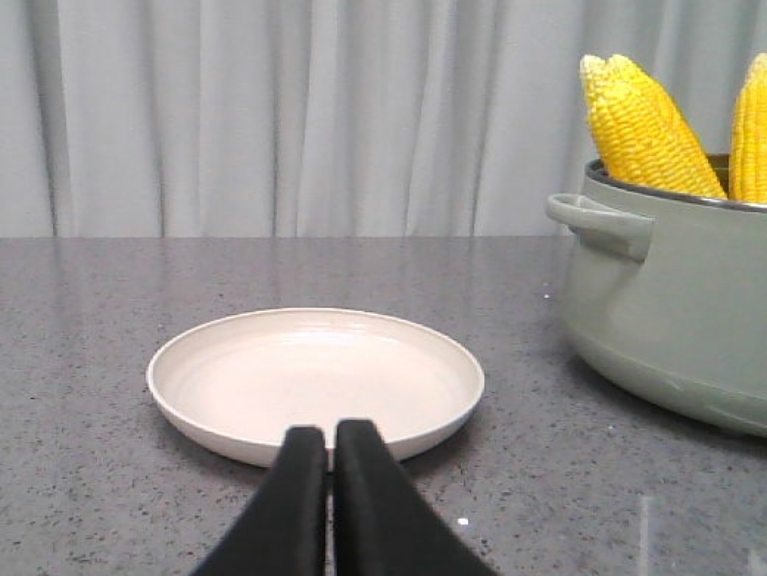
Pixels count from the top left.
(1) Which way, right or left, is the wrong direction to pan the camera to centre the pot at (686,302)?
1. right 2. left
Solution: 2. left
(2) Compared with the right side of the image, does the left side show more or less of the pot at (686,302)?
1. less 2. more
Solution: 1. less
